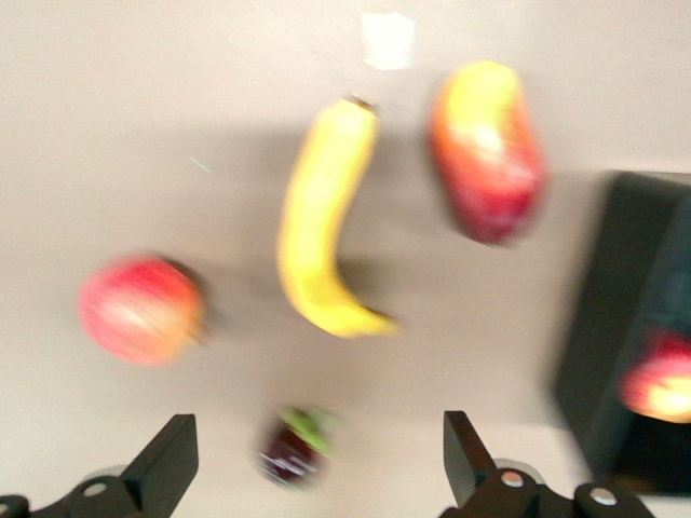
If you removed whichever of the red-orange round fruit near (x=140, y=310) or the apple is further right in the image, which would remain? the red-orange round fruit
If a bug swapped left and right in a detector, which object would it wrongly call the right one, the apple or the banana? the banana
If the column index for the banana were accidentally copied from the red-orange round fruit near (x=140, y=310), would it be too large or too small, with columns numbered left to right? too small
Zoomed in at the top of this image and scrolling down, which of the banana or the red-orange round fruit near (x=140, y=310) comes into view first? the banana
Which of the apple or the banana has the larger y coordinate if y increases upward in the image? the banana
